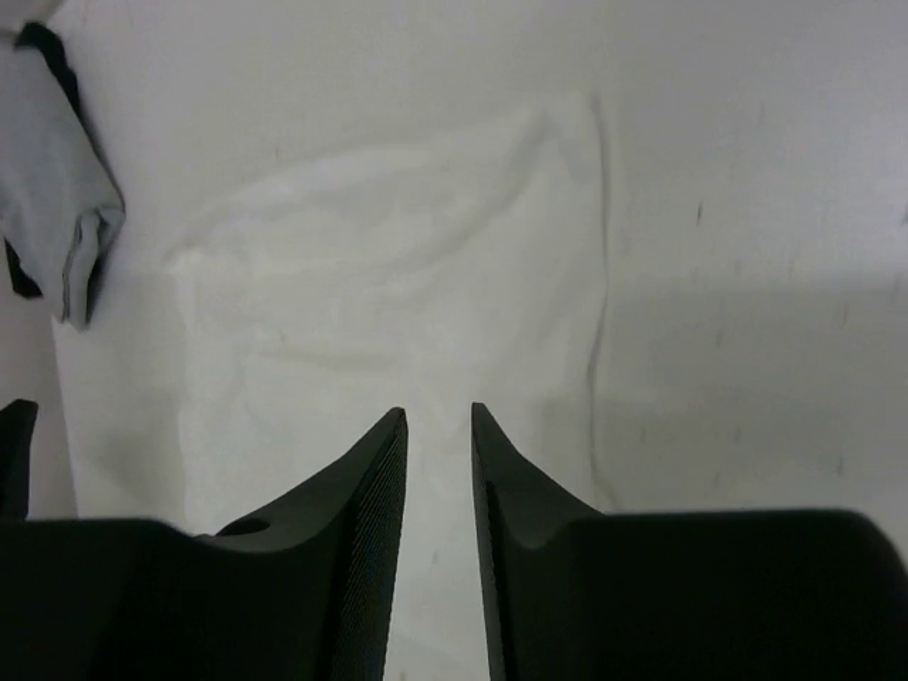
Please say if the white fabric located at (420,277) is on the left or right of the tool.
Left

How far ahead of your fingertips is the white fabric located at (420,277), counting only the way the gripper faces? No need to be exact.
About 0.11 m

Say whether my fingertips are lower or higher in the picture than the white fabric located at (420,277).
Lower

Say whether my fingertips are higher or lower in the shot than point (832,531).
Higher

